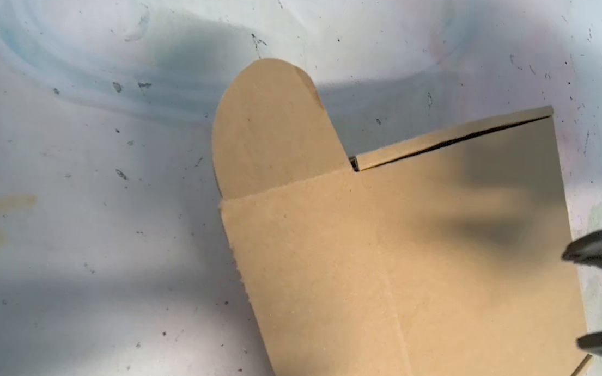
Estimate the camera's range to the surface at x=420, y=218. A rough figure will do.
roughly 6 inches
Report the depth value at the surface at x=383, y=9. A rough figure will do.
roughly 9 inches
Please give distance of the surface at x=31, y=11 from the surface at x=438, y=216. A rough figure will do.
roughly 6 inches
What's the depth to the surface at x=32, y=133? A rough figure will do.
roughly 5 inches
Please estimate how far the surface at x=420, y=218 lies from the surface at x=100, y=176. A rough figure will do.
roughly 5 inches
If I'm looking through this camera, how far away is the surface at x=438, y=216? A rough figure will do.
roughly 6 inches
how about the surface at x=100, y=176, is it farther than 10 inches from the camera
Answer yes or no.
no
